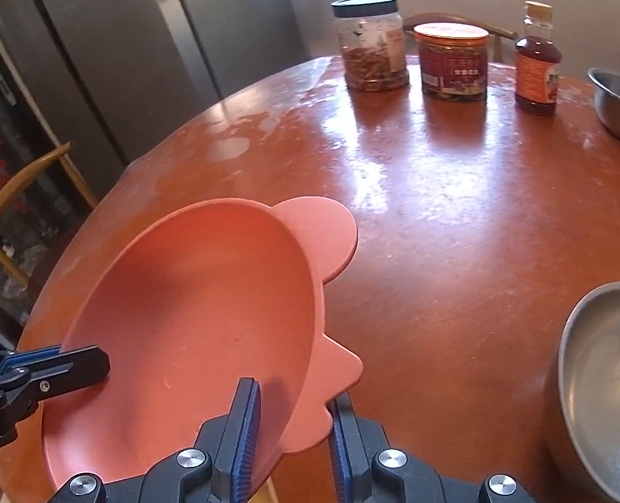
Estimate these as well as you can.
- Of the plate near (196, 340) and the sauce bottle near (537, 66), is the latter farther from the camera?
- Yes.
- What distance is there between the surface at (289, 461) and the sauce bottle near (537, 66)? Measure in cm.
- 48.1cm.
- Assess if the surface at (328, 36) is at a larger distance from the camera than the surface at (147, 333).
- Yes.
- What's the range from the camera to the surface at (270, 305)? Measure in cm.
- 14.4cm.
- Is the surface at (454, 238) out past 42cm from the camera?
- No.
